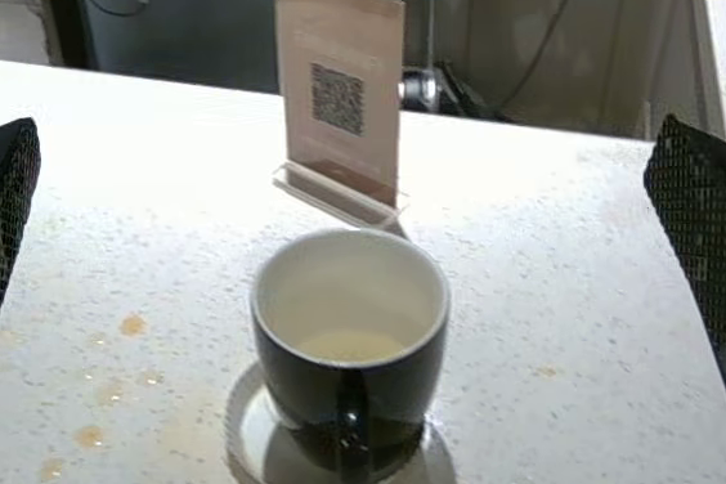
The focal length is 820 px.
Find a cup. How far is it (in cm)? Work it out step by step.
Location: (349, 296)
Edge pixels: (261, 364), (440, 364)
Apparent size = 440 - 261 = 179 px
Physical size ≈ 8.0 cm
Distance from the camera = focal length * physical size / apparent size = 820 * 8.0 / 179 = 36.6 cm
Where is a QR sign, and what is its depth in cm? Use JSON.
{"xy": [337, 88], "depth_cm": 54.7}
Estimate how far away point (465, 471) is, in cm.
40.7
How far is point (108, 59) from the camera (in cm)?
195.2
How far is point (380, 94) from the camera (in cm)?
52.4
